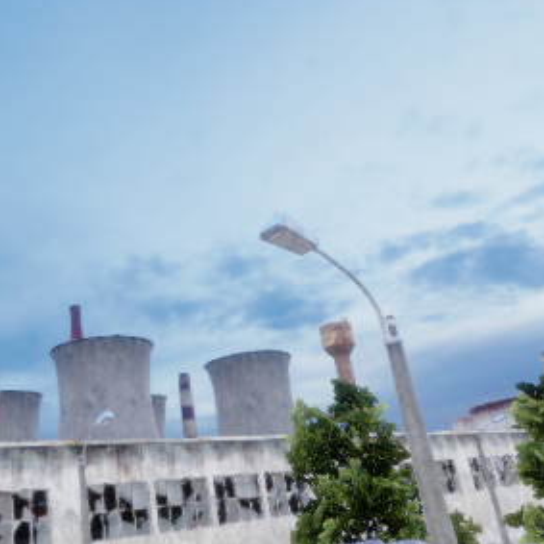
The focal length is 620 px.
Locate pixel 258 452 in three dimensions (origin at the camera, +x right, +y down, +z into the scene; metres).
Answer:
(-1.27, 11.22, 38.05)

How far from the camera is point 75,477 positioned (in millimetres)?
28598

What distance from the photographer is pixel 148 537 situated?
30462 mm

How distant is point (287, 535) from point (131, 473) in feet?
37.6

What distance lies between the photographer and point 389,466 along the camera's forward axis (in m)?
17.0

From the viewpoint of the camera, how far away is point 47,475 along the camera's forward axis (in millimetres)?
27541

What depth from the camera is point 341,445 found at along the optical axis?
17.7m

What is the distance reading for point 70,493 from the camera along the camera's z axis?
28.1 metres

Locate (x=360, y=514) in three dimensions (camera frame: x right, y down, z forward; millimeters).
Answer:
(1917, 5974, 15691)

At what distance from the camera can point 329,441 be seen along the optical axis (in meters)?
16.5

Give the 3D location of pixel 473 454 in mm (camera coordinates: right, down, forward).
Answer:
(15860, 15547, 55878)

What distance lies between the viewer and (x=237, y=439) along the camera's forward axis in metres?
36.6

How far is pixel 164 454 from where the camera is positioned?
3290 centimetres
